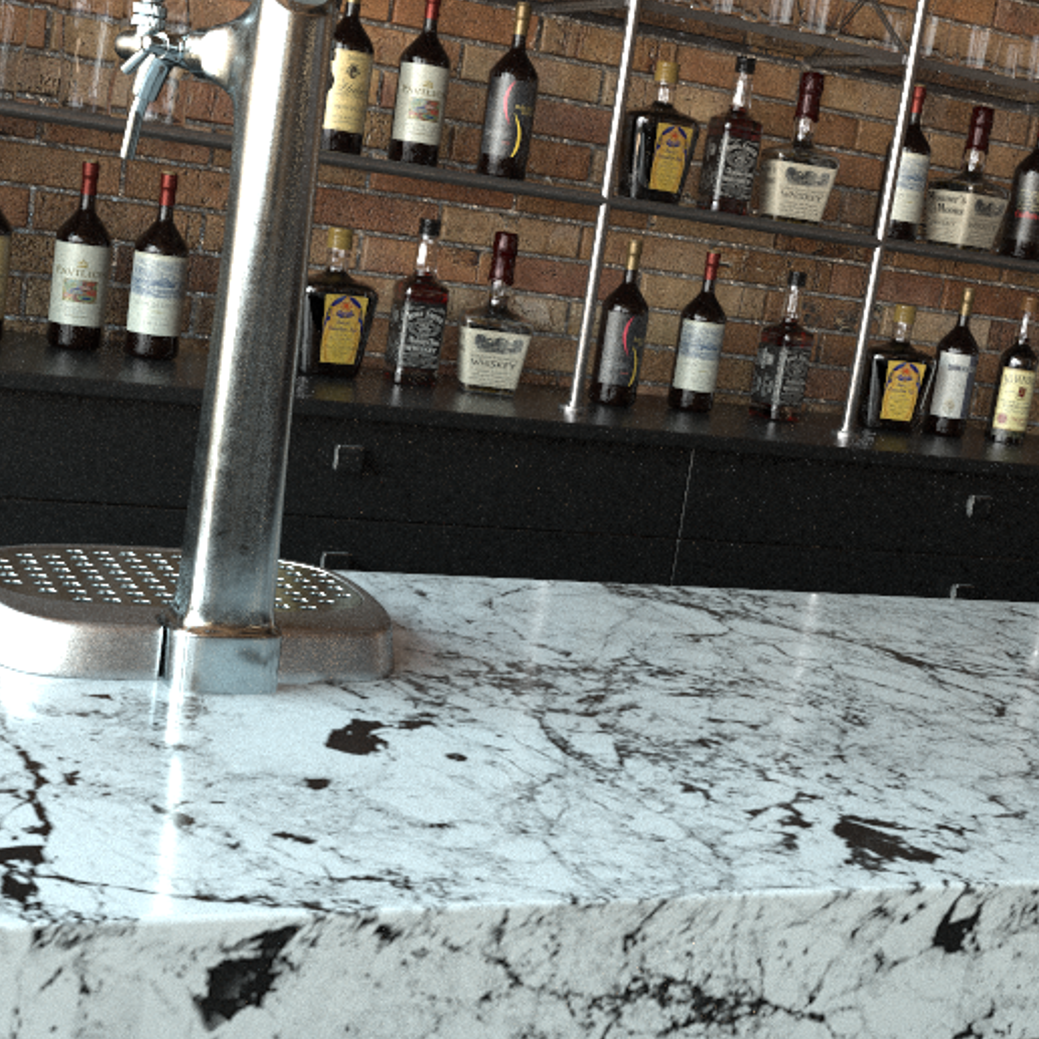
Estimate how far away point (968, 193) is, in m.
3.409
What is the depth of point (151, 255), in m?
2.821
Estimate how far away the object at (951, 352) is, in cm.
358.8
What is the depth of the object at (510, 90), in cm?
304.6
